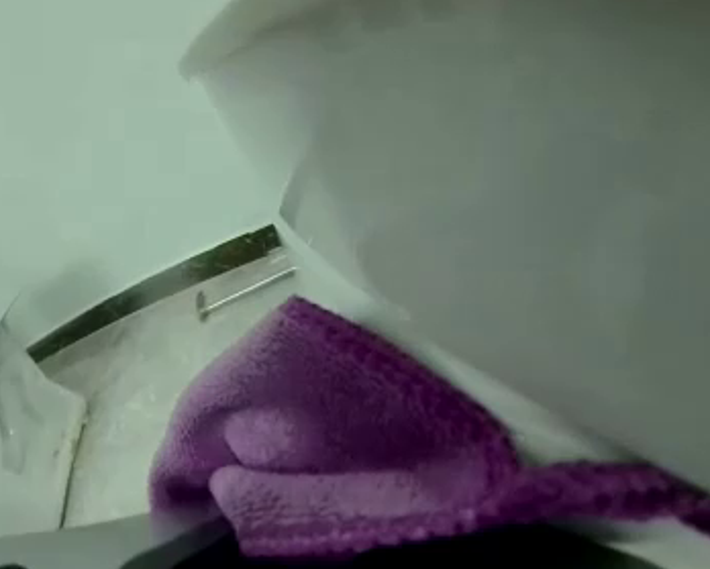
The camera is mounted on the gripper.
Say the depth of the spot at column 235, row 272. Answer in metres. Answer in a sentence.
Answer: The image puts the spot at column 235, row 272 at a depth of 0.966 meters.
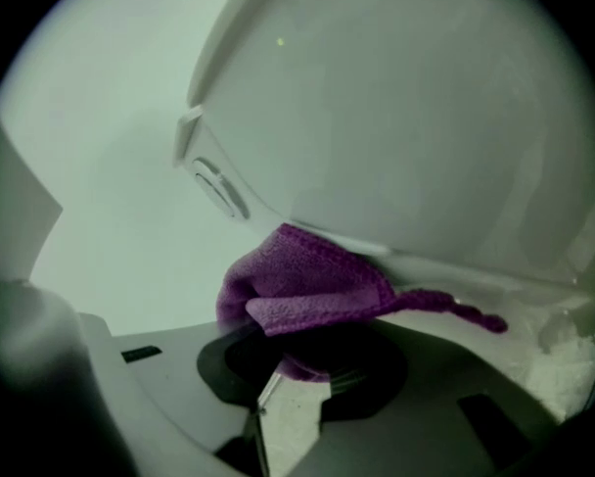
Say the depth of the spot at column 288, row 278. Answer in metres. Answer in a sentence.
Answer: The image puts the spot at column 288, row 278 at a depth of 0.090 meters.
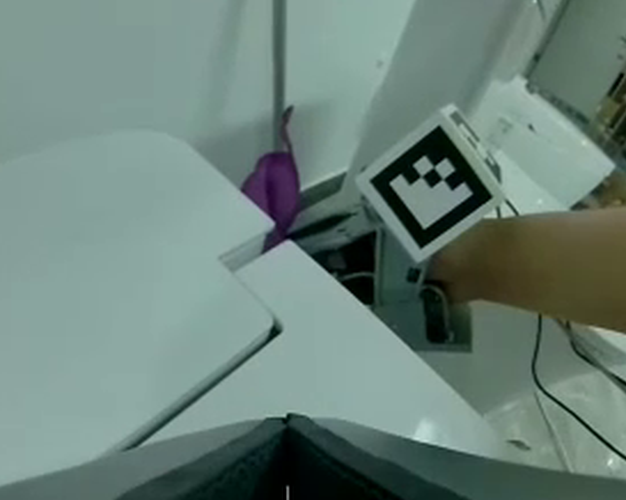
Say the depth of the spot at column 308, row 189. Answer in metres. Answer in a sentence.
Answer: The image puts the spot at column 308, row 189 at a depth of 1.044 meters.
